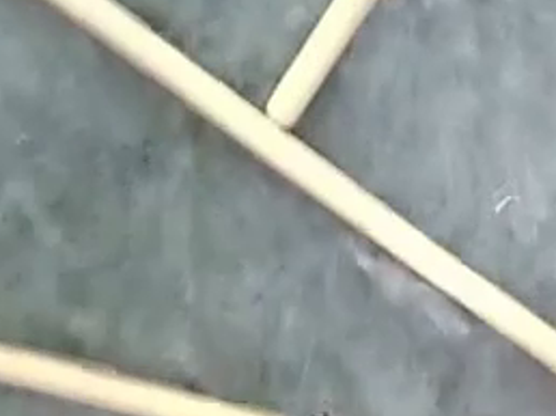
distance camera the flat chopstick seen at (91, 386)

Its depth is about 17.2 centimeters.

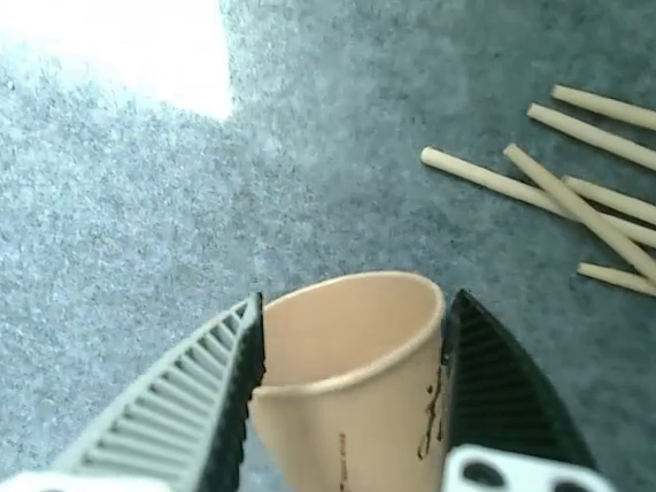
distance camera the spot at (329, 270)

Its depth is about 19.5 centimeters.

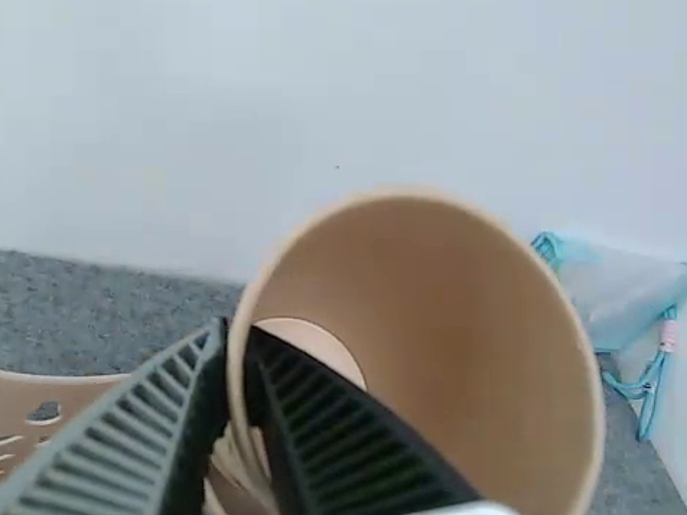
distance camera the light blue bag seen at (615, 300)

Its depth is about 64.3 centimeters.

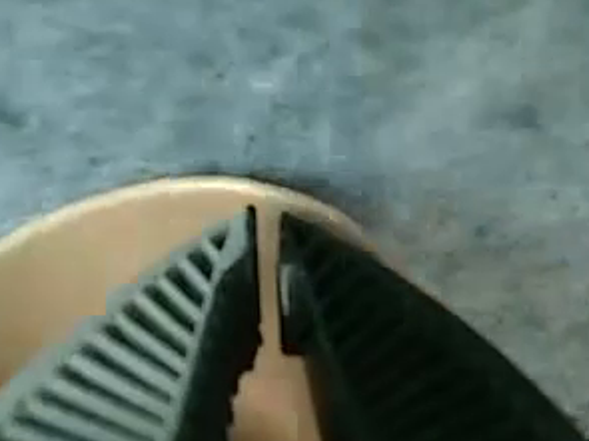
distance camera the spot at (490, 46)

Its depth is about 12.7 centimeters.

